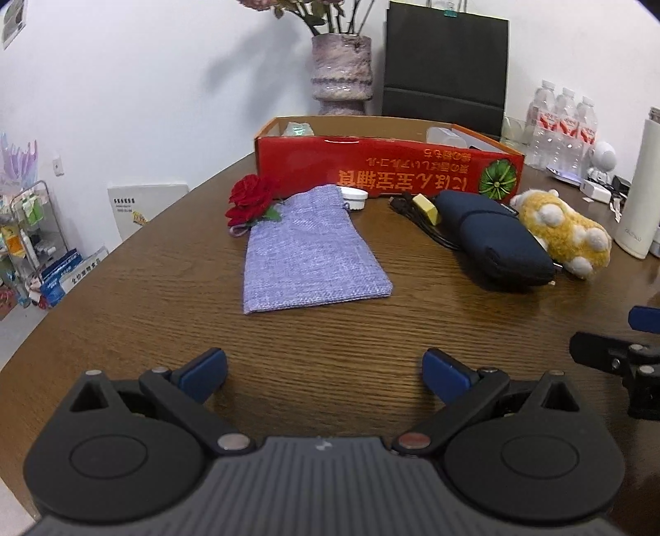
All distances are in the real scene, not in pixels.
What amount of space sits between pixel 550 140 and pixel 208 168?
92.3 cm

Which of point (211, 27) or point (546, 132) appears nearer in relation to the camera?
point (546, 132)

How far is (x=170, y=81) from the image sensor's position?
26.82 inches

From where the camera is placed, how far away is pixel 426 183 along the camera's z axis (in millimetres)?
325

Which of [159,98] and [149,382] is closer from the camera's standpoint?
[149,382]

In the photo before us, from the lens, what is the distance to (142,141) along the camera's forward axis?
0.809m

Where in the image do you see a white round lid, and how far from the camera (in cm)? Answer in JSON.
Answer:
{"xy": [354, 195], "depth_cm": 29.4}

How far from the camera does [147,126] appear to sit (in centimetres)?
77.6

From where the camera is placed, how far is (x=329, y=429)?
0.127m

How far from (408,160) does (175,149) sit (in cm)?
78.8

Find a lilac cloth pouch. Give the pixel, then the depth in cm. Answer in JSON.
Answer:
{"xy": [307, 256], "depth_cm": 22.8}

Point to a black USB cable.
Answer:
(425,229)

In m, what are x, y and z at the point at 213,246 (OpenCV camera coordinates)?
(-0.098, -0.025, 0.255)

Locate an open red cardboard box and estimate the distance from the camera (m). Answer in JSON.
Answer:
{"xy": [388, 167], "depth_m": 0.313}

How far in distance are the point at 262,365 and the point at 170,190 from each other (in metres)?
0.934

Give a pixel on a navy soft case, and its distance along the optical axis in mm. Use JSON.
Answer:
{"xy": [489, 239], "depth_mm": 197}

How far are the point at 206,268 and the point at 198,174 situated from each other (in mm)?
749

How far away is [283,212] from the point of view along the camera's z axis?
27.5cm

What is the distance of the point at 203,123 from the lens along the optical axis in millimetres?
749

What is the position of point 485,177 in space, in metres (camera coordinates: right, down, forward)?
(0.190, -0.118, 0.319)

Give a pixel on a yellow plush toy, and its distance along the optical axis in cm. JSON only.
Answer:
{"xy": [563, 229], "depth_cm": 20.8}

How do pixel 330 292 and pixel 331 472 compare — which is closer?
pixel 331 472

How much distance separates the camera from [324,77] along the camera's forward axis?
1.709ft
